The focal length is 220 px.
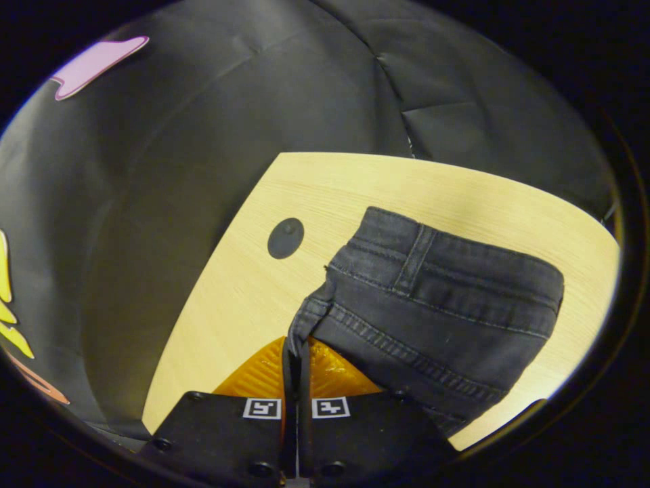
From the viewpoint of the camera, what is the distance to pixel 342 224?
22.4 centimetres

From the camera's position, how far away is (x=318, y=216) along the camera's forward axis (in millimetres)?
248

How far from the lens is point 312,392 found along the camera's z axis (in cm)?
7.3

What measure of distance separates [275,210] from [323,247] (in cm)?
11.3

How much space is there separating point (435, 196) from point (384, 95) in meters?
0.48

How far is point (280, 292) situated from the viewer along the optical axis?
226mm

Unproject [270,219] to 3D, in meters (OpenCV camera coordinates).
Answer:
(-0.075, -0.039, 0.294)

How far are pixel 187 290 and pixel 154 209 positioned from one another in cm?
17.8

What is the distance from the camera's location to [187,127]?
0.24 meters

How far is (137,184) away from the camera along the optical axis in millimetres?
211

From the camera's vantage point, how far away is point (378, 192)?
0.715ft

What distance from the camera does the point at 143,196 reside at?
0.737 feet

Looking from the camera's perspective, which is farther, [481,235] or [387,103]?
[387,103]

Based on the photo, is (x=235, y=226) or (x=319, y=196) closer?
(x=319, y=196)

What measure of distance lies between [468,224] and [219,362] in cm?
32.9

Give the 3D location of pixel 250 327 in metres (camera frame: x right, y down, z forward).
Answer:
(-0.083, 0.110, 0.225)

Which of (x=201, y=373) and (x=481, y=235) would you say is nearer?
(x=481, y=235)
